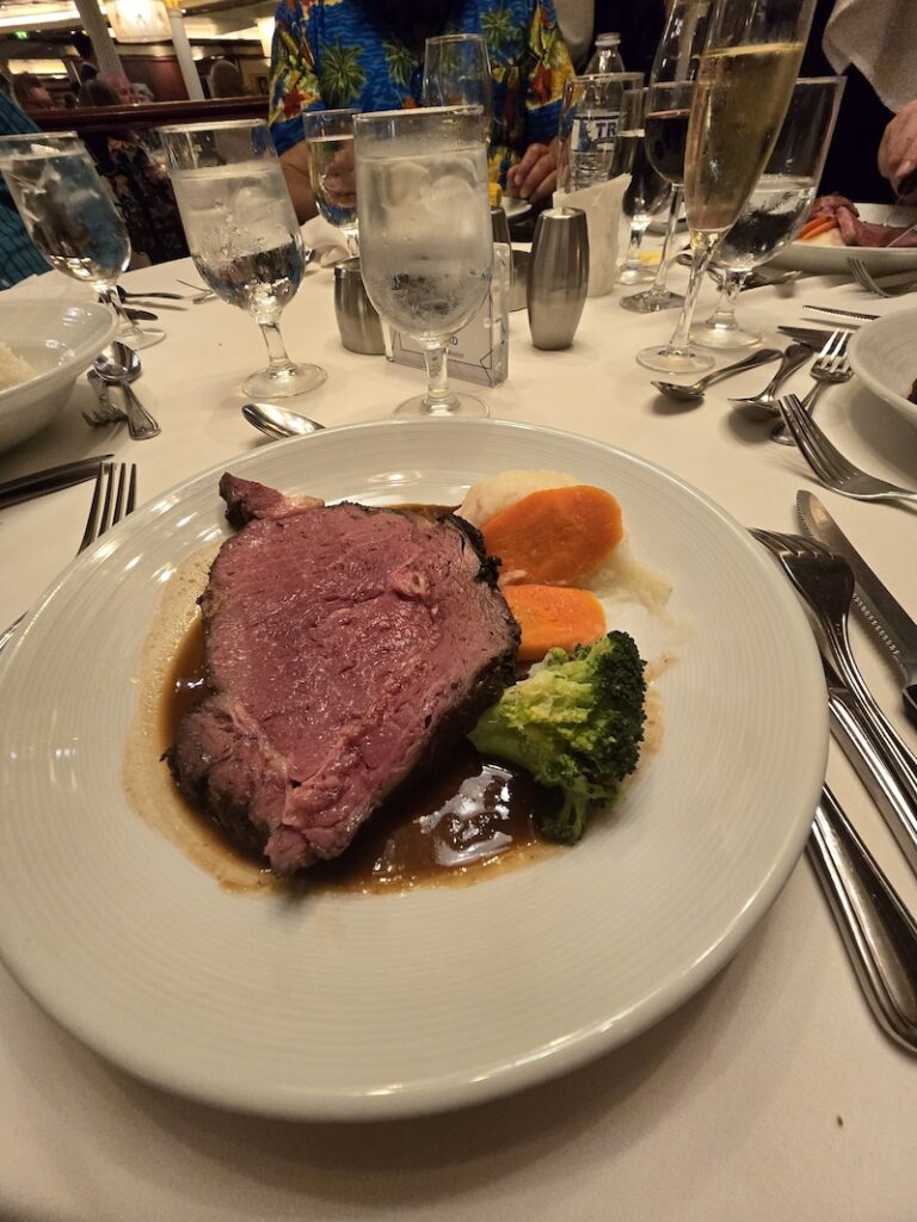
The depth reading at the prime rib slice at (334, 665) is 26 cm.
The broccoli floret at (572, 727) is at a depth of 23 cm.
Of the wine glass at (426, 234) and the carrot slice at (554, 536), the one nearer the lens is the carrot slice.
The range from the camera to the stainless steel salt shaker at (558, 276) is 47 cm.
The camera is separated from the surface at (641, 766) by 23 cm.
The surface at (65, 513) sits 37 cm from the camera.
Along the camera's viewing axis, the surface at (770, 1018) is 19 cm out.
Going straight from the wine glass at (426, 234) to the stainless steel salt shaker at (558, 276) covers 13 cm.
